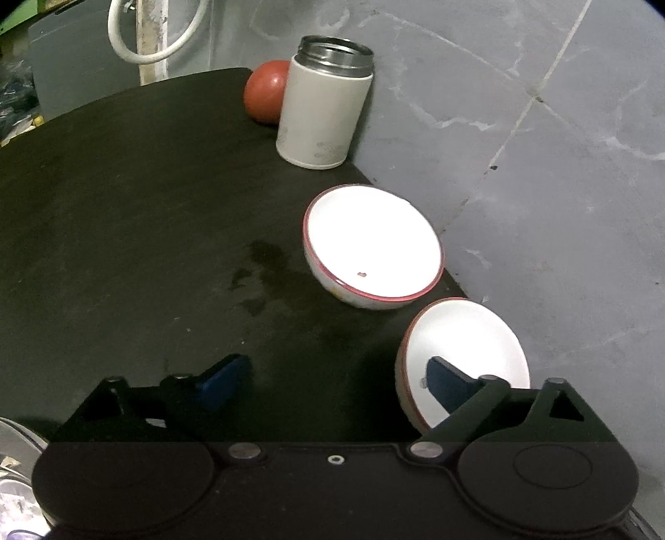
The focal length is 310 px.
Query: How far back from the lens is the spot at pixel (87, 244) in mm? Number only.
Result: 168
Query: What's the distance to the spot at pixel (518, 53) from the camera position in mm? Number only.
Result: 116
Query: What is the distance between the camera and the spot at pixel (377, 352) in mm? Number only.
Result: 181
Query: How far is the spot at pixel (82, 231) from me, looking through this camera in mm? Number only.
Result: 171
